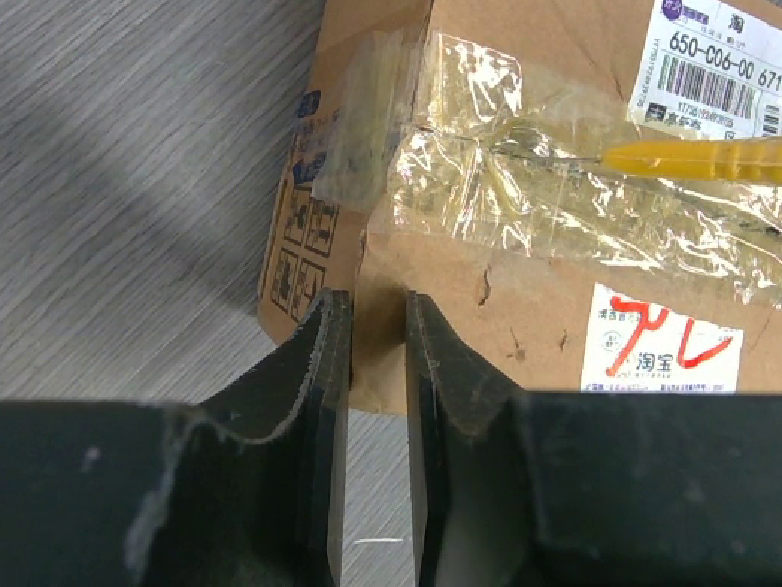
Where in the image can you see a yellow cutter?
x=732, y=154
